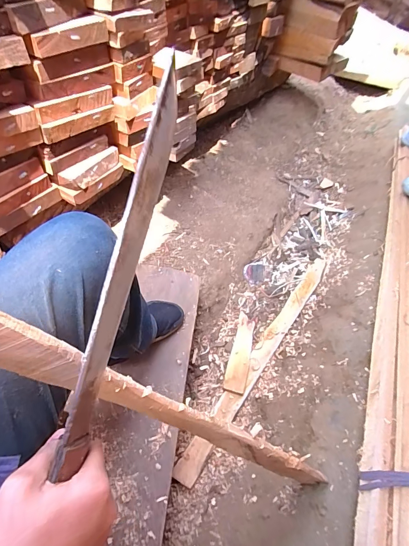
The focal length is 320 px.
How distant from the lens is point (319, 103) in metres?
1.91

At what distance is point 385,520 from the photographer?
56.4cm

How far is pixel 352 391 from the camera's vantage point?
2.831 ft

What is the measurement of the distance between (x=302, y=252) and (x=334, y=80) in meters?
1.49

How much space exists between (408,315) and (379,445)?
33.2cm

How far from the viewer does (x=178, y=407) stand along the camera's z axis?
0.36 meters

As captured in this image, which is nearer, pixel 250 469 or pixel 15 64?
pixel 15 64

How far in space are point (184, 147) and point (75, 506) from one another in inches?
39.47

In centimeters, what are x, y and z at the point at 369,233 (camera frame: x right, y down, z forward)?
(65.5, -15.8, 126.9)

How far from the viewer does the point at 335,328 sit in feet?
3.30

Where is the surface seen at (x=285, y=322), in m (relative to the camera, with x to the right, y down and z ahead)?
(0.265, 0.161, 1.044)

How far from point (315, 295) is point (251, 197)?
49.1 centimetres

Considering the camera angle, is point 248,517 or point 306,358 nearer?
point 248,517

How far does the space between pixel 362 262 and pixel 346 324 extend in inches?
11.57

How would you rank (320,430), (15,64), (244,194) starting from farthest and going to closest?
(244,194), (320,430), (15,64)

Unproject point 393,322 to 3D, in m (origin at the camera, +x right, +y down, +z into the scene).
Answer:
(0.495, 0.130, 0.838)

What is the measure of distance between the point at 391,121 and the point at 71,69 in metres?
1.74

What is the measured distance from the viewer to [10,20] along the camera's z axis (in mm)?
608

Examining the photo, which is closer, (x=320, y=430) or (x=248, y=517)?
(x=248, y=517)

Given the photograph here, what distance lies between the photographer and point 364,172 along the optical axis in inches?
62.33

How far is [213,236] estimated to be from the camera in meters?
1.19

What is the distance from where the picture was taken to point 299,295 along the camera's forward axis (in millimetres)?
1118

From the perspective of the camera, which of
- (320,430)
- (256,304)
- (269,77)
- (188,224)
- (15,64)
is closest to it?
(15,64)
